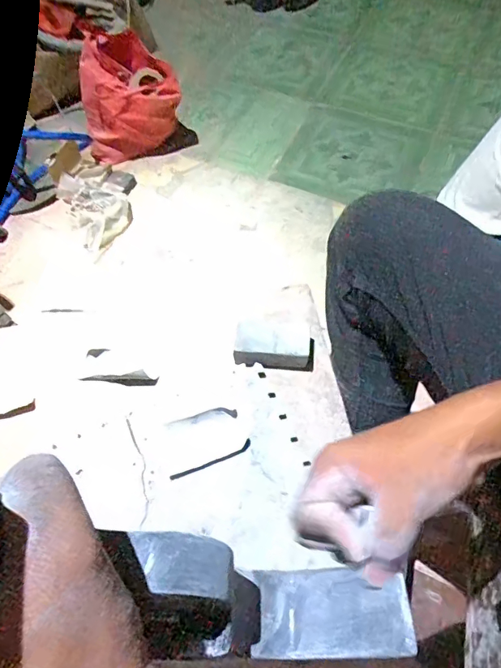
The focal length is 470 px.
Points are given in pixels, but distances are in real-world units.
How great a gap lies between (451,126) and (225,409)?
1.295 metres

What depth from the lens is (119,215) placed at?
120.0cm

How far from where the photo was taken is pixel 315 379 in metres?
0.592

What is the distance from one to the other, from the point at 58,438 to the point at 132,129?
3.253ft

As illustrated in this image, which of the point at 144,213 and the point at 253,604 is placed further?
the point at 144,213

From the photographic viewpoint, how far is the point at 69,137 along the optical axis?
4.028 feet

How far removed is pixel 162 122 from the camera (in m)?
1.302

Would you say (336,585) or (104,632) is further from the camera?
(336,585)

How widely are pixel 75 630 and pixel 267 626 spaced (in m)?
0.149

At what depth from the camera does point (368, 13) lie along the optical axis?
5.610ft

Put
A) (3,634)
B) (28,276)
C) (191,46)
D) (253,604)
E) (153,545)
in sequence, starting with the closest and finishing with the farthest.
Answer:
(3,634)
(153,545)
(253,604)
(28,276)
(191,46)

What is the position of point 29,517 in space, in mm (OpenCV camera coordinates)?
(-73, 60, 155)

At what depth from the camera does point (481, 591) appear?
47.5cm

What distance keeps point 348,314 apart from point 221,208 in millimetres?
789

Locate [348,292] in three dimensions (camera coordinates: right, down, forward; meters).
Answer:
(0.106, -0.045, 0.516)

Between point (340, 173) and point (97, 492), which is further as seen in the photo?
point (340, 173)

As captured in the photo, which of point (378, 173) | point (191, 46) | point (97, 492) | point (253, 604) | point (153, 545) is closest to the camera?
point (153, 545)

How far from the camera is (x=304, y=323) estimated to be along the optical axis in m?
0.624

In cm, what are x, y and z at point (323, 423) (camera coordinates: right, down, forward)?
(8.7, 10.7, 56.3)

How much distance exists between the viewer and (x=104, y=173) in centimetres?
129.9

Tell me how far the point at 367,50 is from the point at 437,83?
56.8 centimetres

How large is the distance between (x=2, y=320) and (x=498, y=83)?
164.7 cm

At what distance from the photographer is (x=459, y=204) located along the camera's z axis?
2.990ft
